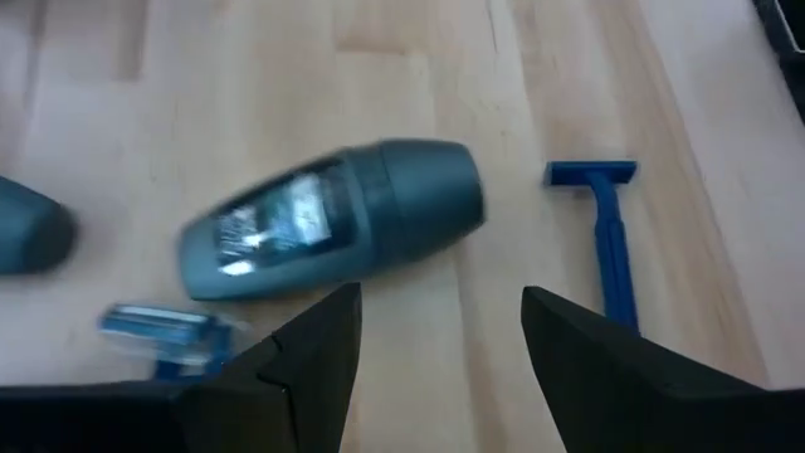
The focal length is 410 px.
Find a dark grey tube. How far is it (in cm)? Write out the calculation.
Location: (335, 220)
Edge pixels: (180, 273), (477, 171)
Size in pixels = √((477 − 180)² + (273 − 171)²) = 314 px
Actual size ≈ 10.6 cm
Distance = focal length × actual size / size in pixels = 410 × 10.6 / 314 = 13.8 cm
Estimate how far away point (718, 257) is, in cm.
17.6
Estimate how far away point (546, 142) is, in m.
0.186
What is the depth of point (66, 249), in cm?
15.3
